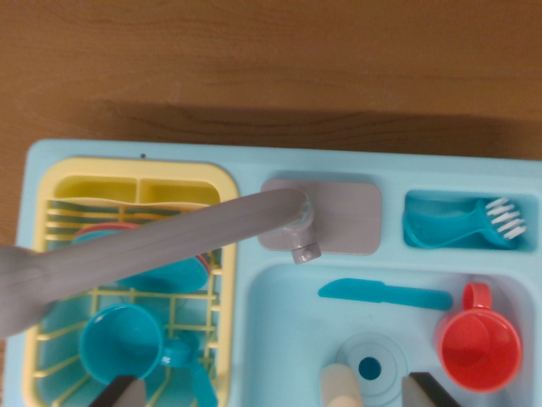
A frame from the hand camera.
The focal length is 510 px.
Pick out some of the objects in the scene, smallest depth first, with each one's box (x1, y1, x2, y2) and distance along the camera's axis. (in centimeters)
gray faucet: [0, 189, 321, 337], 17.5 cm
beige cylinder: [320, 364, 362, 407], 36.6 cm
blue brush: [403, 198, 526, 249], 37.3 cm
yellow dish rack: [23, 158, 238, 407], 39.1 cm
red cup: [434, 282, 522, 393], 41.5 cm
blue cup: [80, 304, 218, 407], 41.8 cm
blue brush: [318, 278, 453, 311], 42.4 cm
light blue toy sink: [17, 141, 542, 407], 42.5 cm

